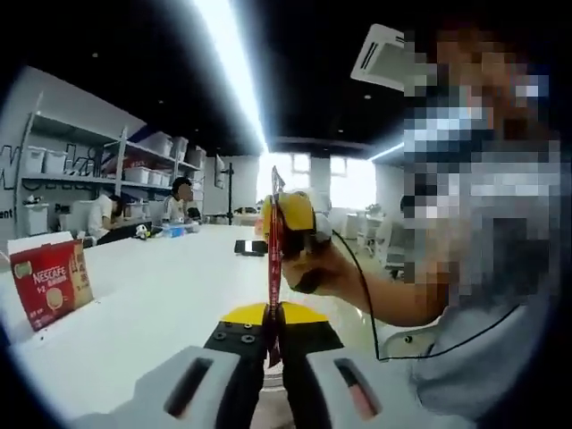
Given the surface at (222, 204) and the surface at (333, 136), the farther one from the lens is the surface at (222, 204).
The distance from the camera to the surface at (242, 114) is 311 centimetres.
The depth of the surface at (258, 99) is 261 centimetres.
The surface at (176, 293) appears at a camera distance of 44 centimetres.
